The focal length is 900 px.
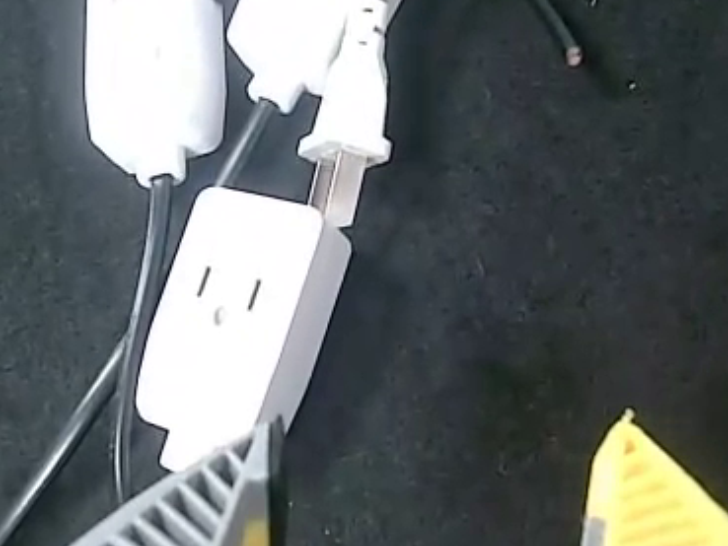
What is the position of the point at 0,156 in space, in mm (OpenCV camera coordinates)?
(-98, -32, 241)

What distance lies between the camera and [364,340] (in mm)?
185

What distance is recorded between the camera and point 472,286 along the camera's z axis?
0.598 ft

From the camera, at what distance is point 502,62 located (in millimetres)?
200

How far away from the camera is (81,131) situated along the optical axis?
9.22 inches

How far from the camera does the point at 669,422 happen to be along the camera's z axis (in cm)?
16.1

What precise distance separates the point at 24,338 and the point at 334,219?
3.37 inches

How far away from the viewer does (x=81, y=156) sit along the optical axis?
0.757 feet

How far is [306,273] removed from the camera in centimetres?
17.2

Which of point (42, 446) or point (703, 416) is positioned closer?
point (703, 416)

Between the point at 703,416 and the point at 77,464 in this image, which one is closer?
the point at 703,416

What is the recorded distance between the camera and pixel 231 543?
10.2cm

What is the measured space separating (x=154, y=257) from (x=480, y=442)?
83 millimetres

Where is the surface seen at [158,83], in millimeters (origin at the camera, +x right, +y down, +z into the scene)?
(-47, -43, 204)

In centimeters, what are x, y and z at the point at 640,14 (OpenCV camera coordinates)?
(5.8, -5.4, 19.4)

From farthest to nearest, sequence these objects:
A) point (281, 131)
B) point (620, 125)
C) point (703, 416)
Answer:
1. point (281, 131)
2. point (620, 125)
3. point (703, 416)

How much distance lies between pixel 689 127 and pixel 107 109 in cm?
12.6

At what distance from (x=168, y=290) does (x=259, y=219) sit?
0.02 meters

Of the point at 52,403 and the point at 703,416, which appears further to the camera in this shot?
the point at 52,403

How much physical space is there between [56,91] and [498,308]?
13.9cm

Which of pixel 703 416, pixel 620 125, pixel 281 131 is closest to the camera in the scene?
pixel 703 416

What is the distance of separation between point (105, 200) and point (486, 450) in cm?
11.5

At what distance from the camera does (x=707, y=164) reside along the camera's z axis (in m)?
0.18
